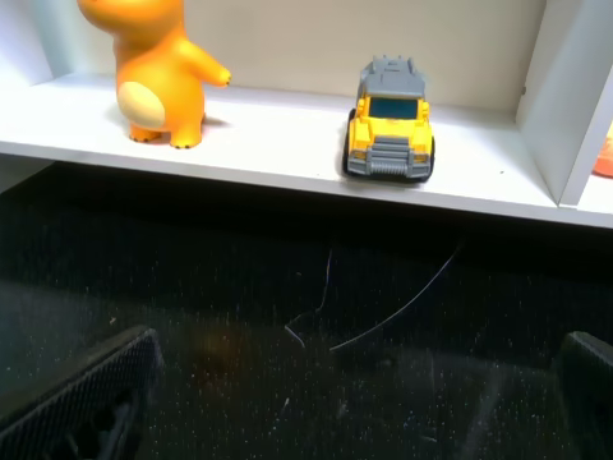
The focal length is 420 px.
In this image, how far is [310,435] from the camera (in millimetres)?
240

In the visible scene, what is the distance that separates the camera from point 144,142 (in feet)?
1.136

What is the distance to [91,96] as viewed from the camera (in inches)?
17.69

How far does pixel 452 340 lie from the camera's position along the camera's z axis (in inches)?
11.64

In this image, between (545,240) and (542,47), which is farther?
(545,240)

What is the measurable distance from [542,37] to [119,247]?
0.435 m

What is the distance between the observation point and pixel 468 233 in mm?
405

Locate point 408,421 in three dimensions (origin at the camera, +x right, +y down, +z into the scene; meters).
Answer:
(0.061, 0.115, 0.245)

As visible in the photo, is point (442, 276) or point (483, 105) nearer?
point (442, 276)

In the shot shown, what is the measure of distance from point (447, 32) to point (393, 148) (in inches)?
8.53

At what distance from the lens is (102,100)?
0.438 meters

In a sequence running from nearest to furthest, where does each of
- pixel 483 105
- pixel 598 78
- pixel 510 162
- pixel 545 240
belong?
pixel 598 78, pixel 510 162, pixel 545 240, pixel 483 105

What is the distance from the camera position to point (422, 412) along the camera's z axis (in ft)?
0.819

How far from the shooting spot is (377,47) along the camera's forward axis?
42.5 cm

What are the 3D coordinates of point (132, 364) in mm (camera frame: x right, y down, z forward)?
(-36, 28, 89)

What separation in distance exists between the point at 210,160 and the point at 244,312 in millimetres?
120

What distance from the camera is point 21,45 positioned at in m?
0.456

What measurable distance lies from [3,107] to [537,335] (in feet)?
1.697

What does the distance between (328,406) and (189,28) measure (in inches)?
16.27

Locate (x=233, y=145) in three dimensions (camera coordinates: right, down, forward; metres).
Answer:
(-0.060, -0.070, 0.348)

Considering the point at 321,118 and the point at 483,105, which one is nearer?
the point at 321,118

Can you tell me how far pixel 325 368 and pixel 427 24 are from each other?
34.0 centimetres

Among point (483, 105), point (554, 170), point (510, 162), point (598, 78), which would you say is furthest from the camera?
point (483, 105)
